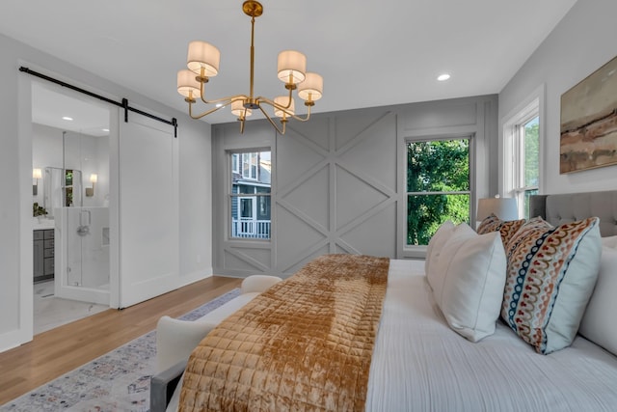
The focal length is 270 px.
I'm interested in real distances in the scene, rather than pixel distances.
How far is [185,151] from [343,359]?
4095 millimetres

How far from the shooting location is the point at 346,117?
159 inches

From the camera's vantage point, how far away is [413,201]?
3939mm

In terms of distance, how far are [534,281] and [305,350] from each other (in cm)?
86

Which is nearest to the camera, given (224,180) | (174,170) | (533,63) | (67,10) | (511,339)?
(511,339)

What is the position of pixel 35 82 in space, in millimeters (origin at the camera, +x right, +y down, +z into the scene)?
(-2501, -1129, 2516)

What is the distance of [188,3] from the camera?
190 cm

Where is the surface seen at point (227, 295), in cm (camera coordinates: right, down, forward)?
(-109, 120, 367)

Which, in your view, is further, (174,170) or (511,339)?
(174,170)

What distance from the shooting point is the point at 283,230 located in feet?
14.4

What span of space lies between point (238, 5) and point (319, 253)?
3.18 meters

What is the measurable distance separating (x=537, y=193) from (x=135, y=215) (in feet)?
14.4

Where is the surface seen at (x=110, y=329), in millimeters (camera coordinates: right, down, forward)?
(-1931, 1203, 2680)

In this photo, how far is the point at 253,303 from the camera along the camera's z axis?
136cm

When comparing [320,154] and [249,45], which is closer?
[249,45]

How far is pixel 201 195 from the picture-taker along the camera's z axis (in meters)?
4.57

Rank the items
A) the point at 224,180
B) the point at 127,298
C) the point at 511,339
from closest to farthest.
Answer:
the point at 511,339 → the point at 127,298 → the point at 224,180

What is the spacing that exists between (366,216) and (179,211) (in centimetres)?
277

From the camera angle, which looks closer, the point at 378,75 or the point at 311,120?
the point at 378,75

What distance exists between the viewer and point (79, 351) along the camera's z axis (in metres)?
2.28

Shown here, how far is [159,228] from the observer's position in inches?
147

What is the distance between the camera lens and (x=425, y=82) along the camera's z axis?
3115 mm

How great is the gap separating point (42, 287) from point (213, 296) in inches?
105
